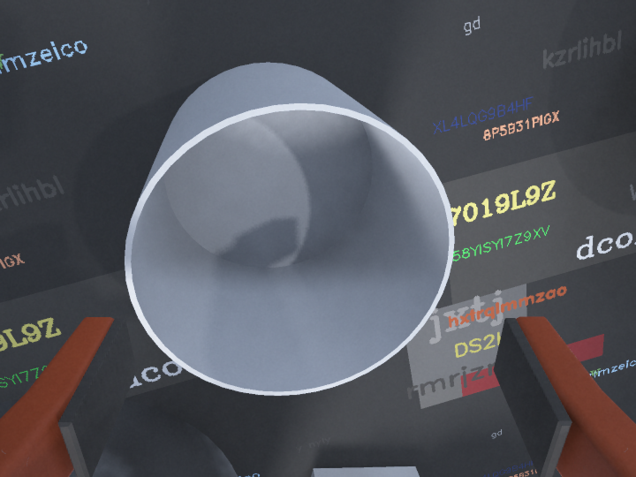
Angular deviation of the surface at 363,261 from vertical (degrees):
2
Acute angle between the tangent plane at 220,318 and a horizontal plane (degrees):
89
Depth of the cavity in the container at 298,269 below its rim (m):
0.067
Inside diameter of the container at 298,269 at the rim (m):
0.078
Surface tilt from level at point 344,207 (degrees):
0
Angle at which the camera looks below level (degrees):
62
